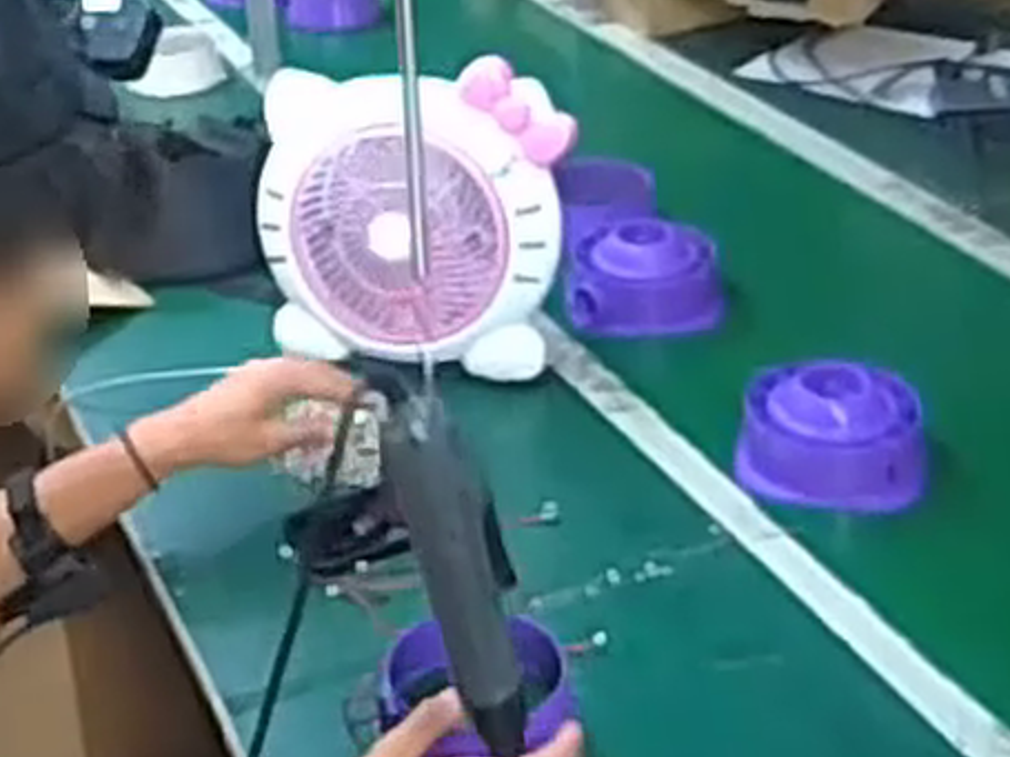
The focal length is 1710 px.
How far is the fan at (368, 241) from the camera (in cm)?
148.2
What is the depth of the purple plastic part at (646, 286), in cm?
155.2
